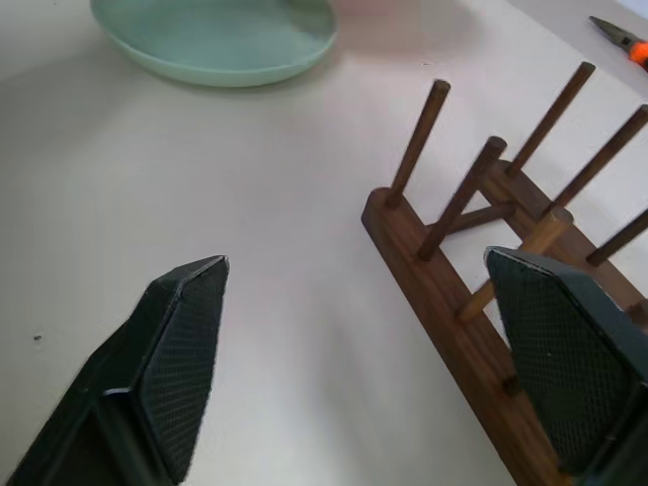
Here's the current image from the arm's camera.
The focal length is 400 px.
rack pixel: (431, 273)
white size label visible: False
